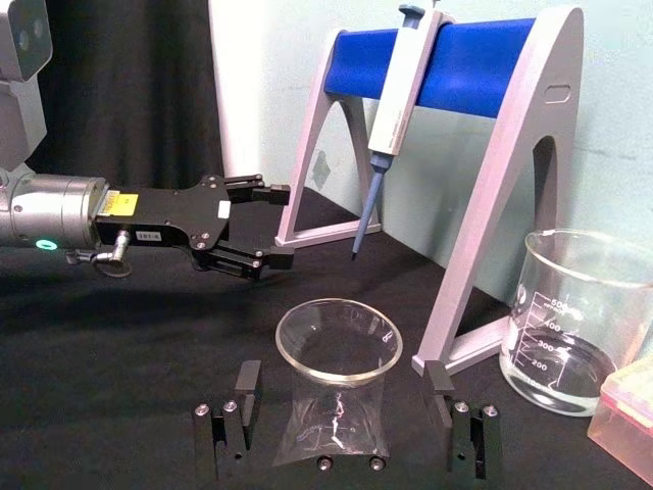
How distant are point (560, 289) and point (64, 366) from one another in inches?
15.22

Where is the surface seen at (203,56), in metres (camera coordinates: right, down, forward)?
(-0.274, -0.429, 0.908)

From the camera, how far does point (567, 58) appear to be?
0.261 metres

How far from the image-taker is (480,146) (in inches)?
17.39

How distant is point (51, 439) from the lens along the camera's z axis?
0.269 metres

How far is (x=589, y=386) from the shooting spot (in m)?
0.285

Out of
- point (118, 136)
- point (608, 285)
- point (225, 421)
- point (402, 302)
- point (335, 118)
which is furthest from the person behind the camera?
point (118, 136)

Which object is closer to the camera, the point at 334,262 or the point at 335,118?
the point at 334,262

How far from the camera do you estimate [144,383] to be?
0.318m

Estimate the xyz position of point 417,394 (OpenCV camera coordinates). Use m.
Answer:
(0.074, 0.118, 0.317)

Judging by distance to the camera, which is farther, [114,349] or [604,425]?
[114,349]

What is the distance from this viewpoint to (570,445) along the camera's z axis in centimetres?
27.6

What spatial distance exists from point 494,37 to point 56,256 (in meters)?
0.542

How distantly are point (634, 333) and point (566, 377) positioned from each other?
0.053m

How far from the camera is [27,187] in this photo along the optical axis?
0.932 ft

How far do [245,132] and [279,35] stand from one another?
10.72 inches

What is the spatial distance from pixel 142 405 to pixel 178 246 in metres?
0.122

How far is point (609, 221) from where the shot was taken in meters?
0.332

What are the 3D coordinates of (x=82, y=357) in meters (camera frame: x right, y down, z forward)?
(-0.207, 0.097, 0.342)

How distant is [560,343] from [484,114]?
17.4 cm

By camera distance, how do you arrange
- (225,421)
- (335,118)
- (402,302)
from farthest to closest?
(335,118) → (402,302) → (225,421)

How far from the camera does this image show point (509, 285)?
434 millimetres
